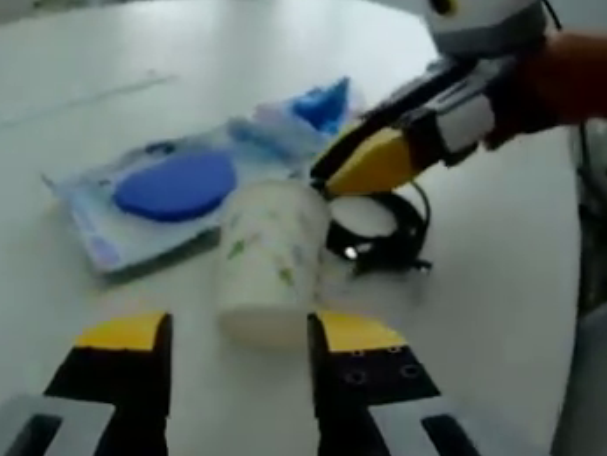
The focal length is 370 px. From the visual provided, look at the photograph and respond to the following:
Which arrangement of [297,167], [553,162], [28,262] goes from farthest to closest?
[553,162] → [297,167] → [28,262]

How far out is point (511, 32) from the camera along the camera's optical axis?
0.172 metres

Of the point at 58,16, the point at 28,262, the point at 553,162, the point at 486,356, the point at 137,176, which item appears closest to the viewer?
the point at 28,262

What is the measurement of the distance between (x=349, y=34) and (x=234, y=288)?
91.9cm

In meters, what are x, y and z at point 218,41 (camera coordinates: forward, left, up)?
(0.641, 0.158, 0.360)

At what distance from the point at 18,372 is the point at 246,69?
52.2 cm

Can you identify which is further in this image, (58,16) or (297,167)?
(58,16)

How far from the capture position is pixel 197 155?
0.321 m

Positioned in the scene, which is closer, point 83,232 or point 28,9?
point 83,232

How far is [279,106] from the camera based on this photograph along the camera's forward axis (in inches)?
15.51

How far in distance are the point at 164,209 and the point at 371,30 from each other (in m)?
1.004

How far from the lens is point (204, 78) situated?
0.490 m

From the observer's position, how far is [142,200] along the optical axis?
261 millimetres

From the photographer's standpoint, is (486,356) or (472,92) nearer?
(472,92)

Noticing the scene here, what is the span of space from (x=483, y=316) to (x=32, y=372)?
0.981 ft

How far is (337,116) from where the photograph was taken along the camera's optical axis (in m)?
0.447

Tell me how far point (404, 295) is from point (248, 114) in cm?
28.2

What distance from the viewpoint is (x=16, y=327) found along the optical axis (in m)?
0.168

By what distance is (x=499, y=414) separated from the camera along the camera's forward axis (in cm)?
19.7

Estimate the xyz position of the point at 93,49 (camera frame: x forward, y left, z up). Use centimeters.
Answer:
(51.3, 35.8, 30.0)

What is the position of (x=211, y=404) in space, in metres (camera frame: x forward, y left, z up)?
(0.177, 0.043, -0.095)

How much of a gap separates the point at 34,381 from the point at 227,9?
3.448ft

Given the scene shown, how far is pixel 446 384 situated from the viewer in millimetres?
211
